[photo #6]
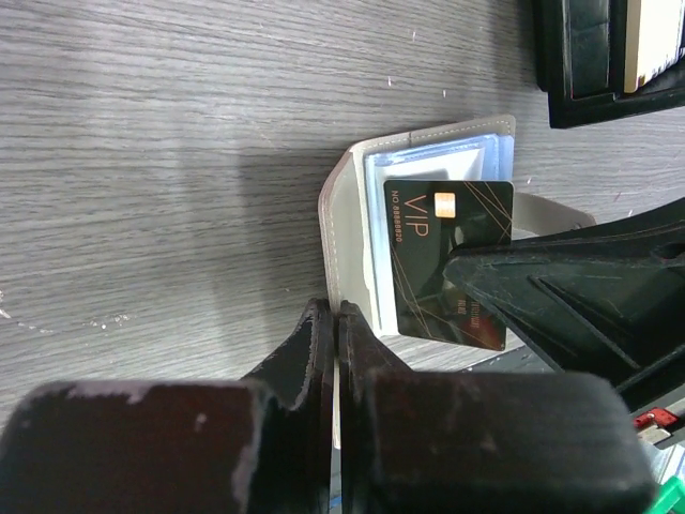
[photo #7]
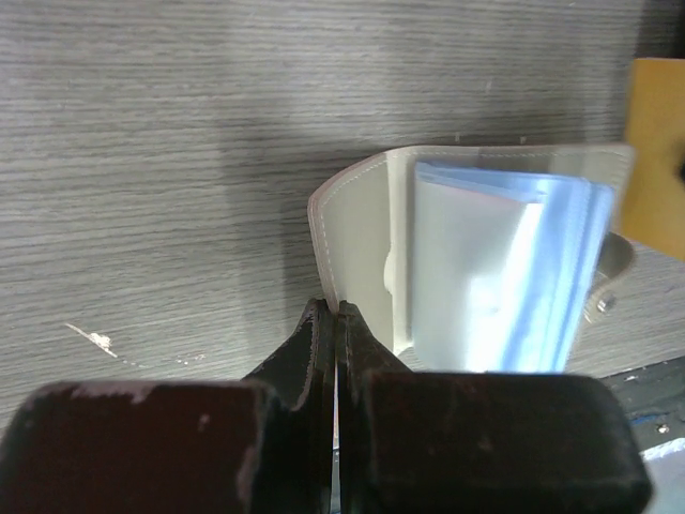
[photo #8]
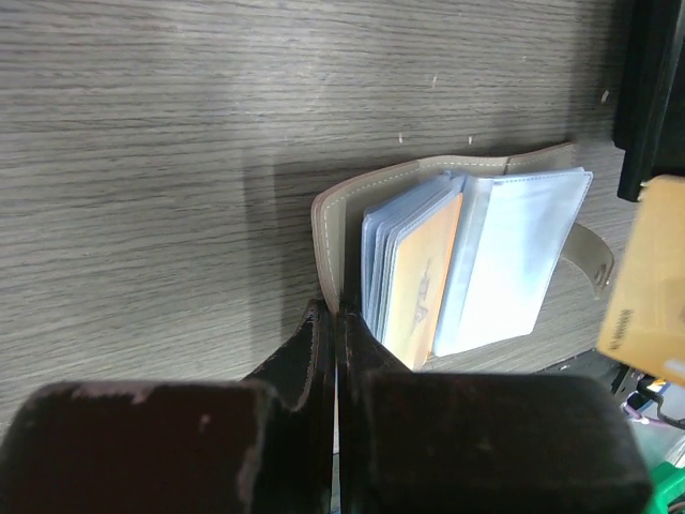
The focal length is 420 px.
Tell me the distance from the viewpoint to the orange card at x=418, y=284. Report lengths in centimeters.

About 14.7 centimetres

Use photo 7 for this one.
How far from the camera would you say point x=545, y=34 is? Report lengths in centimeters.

About 16.8 centimetres

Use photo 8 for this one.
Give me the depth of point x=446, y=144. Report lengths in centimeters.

About 16.5 centimetres

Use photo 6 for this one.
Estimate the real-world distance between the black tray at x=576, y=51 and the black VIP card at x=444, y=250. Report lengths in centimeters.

About 11.3 centimetres

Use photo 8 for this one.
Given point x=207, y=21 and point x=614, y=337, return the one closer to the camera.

Point x=207, y=21

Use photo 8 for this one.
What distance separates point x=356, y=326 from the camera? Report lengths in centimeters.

About 11.6 centimetres

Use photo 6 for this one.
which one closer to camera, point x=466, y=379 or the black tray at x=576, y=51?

Point x=466, y=379

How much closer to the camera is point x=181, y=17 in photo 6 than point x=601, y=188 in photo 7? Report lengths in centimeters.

2.6 centimetres

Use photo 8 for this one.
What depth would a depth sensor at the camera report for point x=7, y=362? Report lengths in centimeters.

About 12.7 centimetres

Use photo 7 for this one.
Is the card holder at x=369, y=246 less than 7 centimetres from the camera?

No

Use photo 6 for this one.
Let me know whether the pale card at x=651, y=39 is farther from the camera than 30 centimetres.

No

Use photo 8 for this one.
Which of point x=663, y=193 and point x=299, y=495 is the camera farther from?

Point x=663, y=193

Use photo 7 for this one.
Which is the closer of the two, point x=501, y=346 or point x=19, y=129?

Point x=19, y=129

